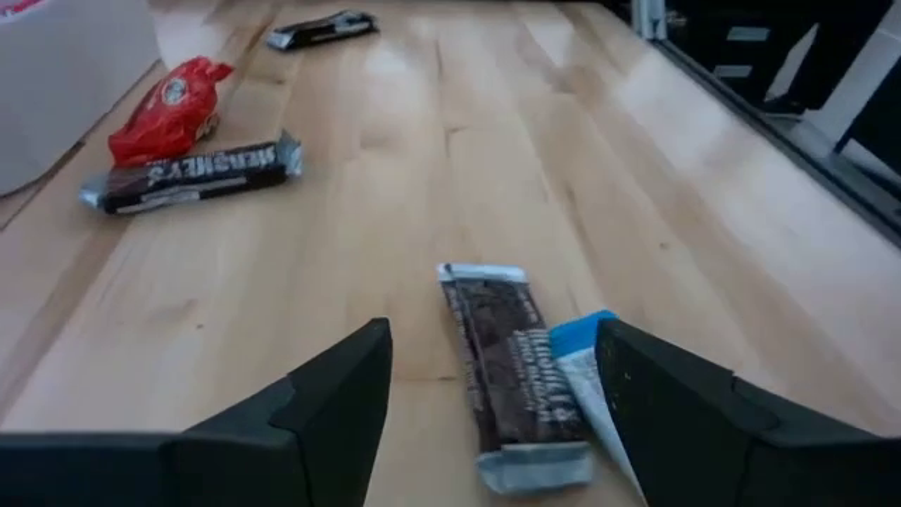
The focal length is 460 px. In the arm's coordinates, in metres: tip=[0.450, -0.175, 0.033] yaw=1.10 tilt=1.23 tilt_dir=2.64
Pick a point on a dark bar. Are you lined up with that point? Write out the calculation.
Dark bar: pixel (508, 362)
Where the gripper would land if it went straight down: (485, 385)
Error right in the picture ≈ 0.006 m
Error up in the picture ≈ 0.008 m
Picture right, in the arm's axes = (cos(yaw), sin(yaw)) = (cos(1.10), sin(1.10)) = (0.454, 0.891)
Picture up, in the arm's axes = (-sin(yaw), cos(yaw)) = (-0.891, 0.454)
Move = error right · picture right + error up · picture up = 0.006 · (0.454, 0.891) + 0.008 · (-0.891, 0.454) = (-0.004, 0.009) m
Goal = tip + move = (0.450, -0.175) + (-0.004, 0.009) = (0.446, -0.166) m
Distance to move = √((-0.004)² + 0.009²) = 0.010 m
Lined up (within 0.02 m)? 0.010 < 0.02, so yes
